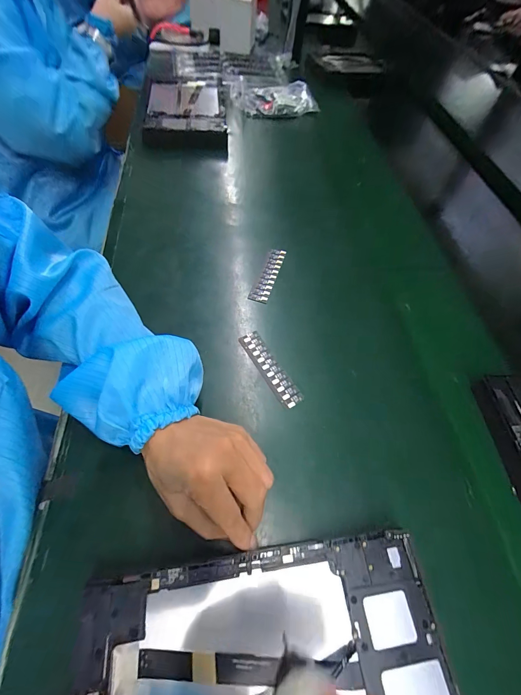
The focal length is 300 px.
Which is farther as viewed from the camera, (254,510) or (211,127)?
(211,127)

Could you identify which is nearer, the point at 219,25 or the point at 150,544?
the point at 150,544

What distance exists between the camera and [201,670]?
0.636 feet

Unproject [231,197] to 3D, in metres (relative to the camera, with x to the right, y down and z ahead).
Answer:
(-0.046, -0.238, 0.479)

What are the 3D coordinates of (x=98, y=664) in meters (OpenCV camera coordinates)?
(-0.102, 0.200, 0.191)

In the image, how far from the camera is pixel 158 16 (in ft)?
2.224

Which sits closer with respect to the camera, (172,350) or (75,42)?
(172,350)

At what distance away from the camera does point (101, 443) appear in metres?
0.281

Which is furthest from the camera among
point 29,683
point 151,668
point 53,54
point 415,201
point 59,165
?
point 415,201

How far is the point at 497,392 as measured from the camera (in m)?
0.298

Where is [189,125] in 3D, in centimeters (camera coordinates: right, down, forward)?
(-12.5, -39.2, 53.4)

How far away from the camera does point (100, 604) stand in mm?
205

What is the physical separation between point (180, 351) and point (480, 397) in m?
0.304

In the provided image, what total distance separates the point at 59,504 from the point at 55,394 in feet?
0.303

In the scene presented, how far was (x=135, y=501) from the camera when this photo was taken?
0.265m

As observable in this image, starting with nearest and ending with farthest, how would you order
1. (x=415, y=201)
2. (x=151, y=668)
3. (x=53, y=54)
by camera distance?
(x=151, y=668), (x=53, y=54), (x=415, y=201)

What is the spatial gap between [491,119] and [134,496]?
122.6 cm

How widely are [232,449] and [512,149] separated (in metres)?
1.221

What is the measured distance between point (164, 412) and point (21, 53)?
0.541 metres

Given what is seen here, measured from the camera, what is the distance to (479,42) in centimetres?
101.5

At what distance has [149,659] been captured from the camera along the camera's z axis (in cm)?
19.5

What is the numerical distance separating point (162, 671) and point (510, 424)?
0.345 meters

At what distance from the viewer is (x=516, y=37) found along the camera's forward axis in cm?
95.4
